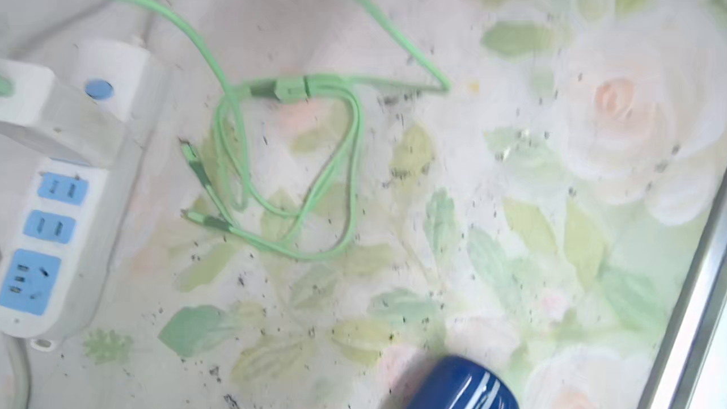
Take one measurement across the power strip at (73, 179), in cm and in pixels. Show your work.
True size ≈ 19.3 cm
Edge pixels: (22, 337), (118, 41)
Size in the image = √((118 - 22)² + (337 - 41)²) = 311 px
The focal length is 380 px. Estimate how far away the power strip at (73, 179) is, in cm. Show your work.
Distance = focal length × true size / size in the image = 380 × 19.3 / 311 = 23.6 cm
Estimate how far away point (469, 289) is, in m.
0.246
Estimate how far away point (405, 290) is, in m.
0.249
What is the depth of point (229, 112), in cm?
28.3
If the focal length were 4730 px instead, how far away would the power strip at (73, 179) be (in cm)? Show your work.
Distance = focal length × true size / size in the image = 4730 × 19.3 / 311 = 293.5 cm
